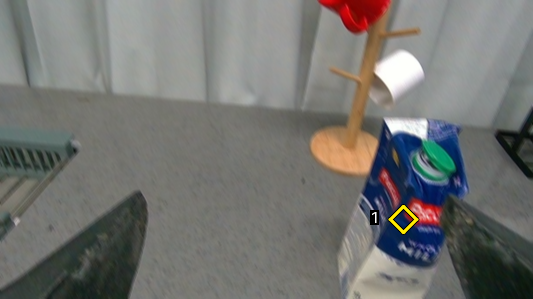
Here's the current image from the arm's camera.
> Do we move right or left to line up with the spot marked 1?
right
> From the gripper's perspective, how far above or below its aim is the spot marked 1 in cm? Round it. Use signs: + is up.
-12
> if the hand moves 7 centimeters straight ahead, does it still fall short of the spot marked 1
yes
